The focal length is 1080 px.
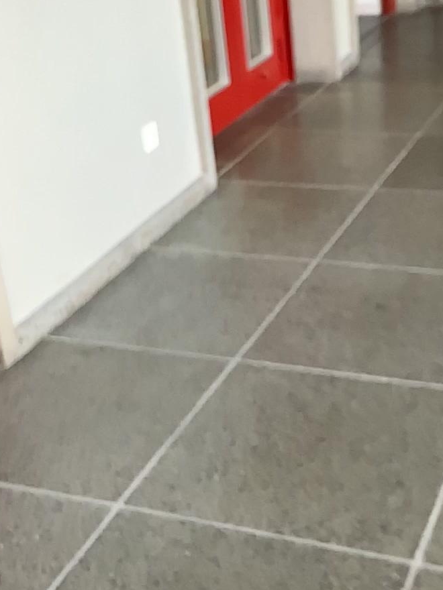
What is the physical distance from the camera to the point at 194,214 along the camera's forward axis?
4.08m

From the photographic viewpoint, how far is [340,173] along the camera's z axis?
14.1ft

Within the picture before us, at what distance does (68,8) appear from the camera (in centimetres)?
334

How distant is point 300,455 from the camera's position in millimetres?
2594

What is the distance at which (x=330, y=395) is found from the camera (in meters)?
2.82

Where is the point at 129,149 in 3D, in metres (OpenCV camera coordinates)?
(-0.32, -0.51, 3.76)

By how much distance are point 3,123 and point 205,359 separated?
88 cm

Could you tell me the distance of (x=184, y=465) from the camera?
261 centimetres

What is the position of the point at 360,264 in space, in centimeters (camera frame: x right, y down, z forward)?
(46, -10, 352)

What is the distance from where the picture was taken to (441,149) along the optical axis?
4.45 meters

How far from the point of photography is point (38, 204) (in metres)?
3.28

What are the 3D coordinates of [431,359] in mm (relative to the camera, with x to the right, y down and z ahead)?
(571, 177, 2927)

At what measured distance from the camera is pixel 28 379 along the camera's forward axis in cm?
308
